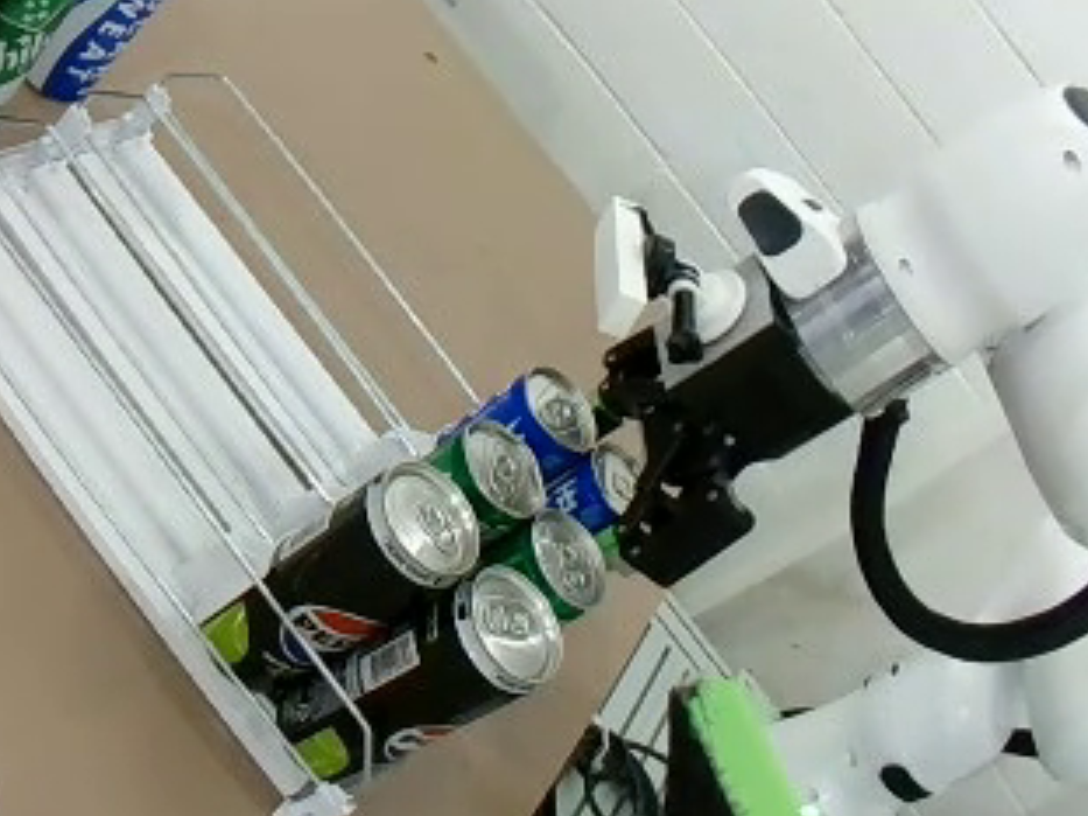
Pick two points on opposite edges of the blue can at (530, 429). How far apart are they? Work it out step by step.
Real size ≈ 5.1 cm
Edges: (500, 394), (566, 471)
Size in pixels = √((566 - 500)² + (471 - 394)²) = 101 px
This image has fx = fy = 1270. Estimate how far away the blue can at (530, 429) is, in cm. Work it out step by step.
Depth = focal length · real size / size in pixels = 1270 · 5.1 / 101 = 64.1 cm
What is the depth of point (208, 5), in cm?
90.8
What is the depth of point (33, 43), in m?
0.65
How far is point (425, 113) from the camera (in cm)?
103.4
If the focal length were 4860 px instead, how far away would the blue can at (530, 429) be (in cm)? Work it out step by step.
Depth = focal length · real size / size in pixels = 4860 · 5.1 / 101 = 245.4 cm
